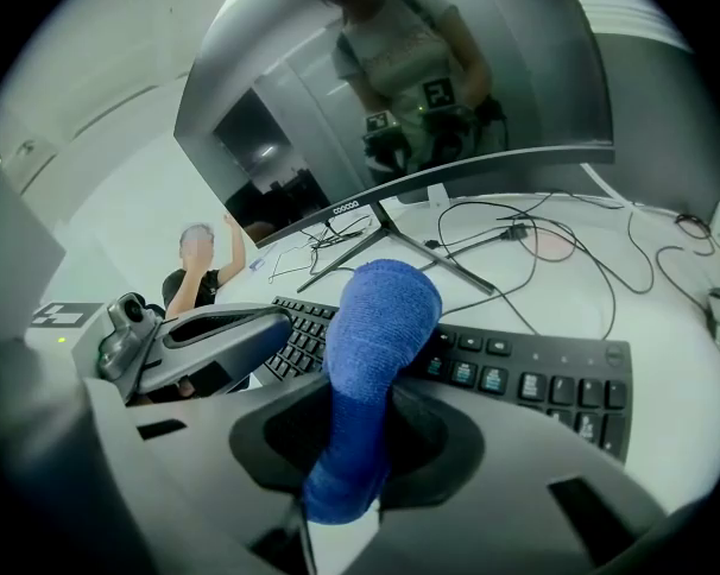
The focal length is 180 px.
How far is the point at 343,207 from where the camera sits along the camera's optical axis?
0.230 meters

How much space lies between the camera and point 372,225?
439 millimetres

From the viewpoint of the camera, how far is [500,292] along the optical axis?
14.8 cm

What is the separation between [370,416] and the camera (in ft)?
0.247

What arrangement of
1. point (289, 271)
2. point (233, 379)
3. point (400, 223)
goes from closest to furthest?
point (233, 379) < point (400, 223) < point (289, 271)

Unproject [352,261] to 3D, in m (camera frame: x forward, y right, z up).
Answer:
(0.324, -0.014, 0.047)

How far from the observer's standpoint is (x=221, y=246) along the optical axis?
171.5 cm

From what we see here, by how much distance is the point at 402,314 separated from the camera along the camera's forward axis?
0.090m

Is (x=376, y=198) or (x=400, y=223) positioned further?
(x=400, y=223)

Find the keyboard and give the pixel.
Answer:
(532, 383)

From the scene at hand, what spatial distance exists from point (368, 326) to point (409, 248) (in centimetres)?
21.4

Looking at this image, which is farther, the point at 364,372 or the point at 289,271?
the point at 289,271

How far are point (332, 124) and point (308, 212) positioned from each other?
0.137 meters

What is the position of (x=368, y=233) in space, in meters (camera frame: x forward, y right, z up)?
(0.404, 0.021, 0.125)

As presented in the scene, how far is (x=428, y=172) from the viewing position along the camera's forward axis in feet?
0.532

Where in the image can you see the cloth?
[376,349]

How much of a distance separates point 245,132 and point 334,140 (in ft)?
0.510

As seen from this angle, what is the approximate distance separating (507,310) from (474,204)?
236 millimetres

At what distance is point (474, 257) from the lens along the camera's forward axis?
7.78 inches
